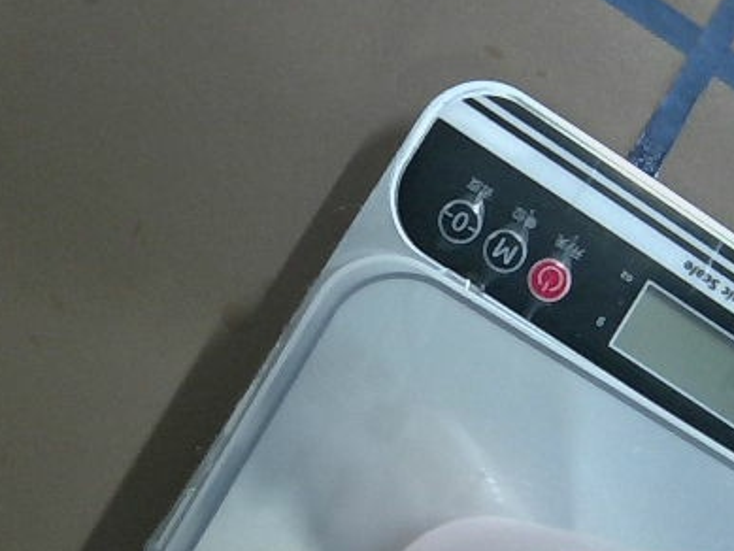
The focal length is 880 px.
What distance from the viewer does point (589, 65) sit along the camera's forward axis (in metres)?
0.263

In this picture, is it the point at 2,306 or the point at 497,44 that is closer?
the point at 2,306

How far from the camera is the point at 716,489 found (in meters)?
0.232

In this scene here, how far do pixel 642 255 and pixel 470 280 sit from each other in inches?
1.89

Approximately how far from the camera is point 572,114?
0.262 metres

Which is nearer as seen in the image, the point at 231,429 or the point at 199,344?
the point at 231,429

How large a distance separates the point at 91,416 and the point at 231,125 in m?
0.090

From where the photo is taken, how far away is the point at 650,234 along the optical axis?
0.798 feet

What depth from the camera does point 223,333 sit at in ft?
0.807

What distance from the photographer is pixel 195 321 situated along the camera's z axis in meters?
0.245

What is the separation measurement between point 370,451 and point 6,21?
152 mm

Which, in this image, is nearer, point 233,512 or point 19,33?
point 233,512

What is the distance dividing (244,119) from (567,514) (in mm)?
137

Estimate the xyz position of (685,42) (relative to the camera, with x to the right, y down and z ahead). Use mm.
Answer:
(95, -70, 268)

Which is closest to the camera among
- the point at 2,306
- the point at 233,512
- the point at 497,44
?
the point at 233,512

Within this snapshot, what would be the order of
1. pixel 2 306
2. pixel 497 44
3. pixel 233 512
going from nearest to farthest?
pixel 233 512
pixel 2 306
pixel 497 44

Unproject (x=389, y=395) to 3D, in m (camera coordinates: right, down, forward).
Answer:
(0.006, 0.030, 0.220)

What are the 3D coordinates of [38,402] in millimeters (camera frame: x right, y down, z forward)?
(-91, 35, 238)

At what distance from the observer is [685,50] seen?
0.878 feet

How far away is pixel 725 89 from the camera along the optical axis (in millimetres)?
270

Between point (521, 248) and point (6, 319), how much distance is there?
0.142 metres

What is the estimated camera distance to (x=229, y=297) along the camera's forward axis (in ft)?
0.808

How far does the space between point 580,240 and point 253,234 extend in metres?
0.090
